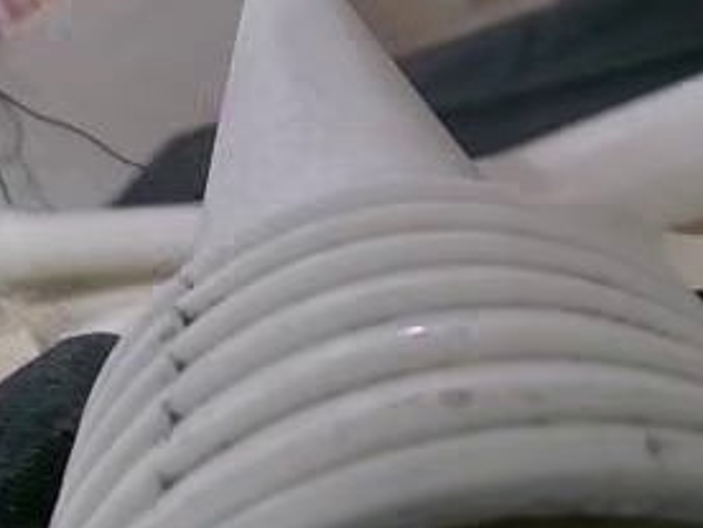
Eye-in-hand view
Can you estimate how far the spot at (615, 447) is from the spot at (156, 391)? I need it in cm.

2.7

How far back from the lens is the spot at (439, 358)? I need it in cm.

6.1

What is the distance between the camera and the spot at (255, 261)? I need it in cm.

6.6

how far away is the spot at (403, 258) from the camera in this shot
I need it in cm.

6.5

